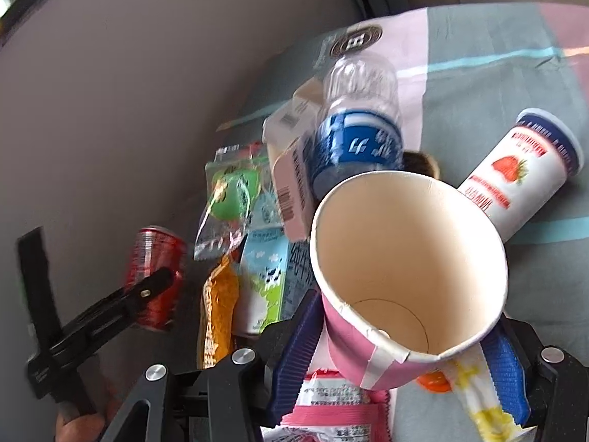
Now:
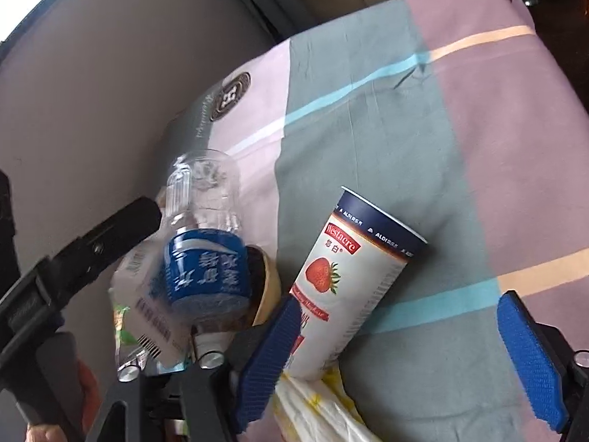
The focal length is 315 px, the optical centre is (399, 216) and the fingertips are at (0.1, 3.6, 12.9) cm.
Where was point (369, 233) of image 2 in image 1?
[554, 144]
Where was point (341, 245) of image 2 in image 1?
[530, 148]
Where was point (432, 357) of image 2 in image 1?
[569, 269]
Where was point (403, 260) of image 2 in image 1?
[565, 178]
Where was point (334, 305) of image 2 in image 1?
[516, 195]
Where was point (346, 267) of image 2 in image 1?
[533, 165]
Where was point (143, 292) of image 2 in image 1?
[298, 147]
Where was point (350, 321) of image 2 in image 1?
[519, 217]
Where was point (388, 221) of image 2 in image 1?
[567, 140]
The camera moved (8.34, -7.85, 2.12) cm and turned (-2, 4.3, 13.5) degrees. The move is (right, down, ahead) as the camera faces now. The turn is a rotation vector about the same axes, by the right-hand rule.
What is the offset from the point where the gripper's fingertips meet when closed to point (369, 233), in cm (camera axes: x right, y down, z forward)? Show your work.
In image 1: (554, 144)
Lens distortion: too large to triangulate
Estimated depth ≈ 15.5 cm
Right of the camera = (x - centre x) × depth / focal length = (369 - 399) × 15.5 / 315 = -1.5 cm
Down from the camera = (y - centre y) × depth / focal length = (233 - 216) × 15.5 / 315 = 0.8 cm
From the fingertips = (right, down, depth) - fingertips = (-1.5, 0.8, 15.5) - (0.1, 3.6, 12.9) = (-1.6, -2.8, 2.6) cm
Would closing now pinch that exact spot? no
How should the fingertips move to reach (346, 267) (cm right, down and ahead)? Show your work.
In image 1: (533, 165)
Lens distortion: too large to triangulate
Estimated depth ≈ 15.5 cm
Right of the camera = (x - centre x) × depth / focal length = (346 - 399) × 15.5 / 315 = -2.6 cm
Down from the camera = (y - centre y) × depth / focal length = (267 - 216) × 15.5 / 315 = 2.5 cm
From the fingertips = (right, down, depth) - fingertips = (-2.6, 2.5, 15.5) - (0.1, 3.6, 12.9) = (-2.7, -1.1, 2.6) cm
Would closing now pinch that exact spot? no
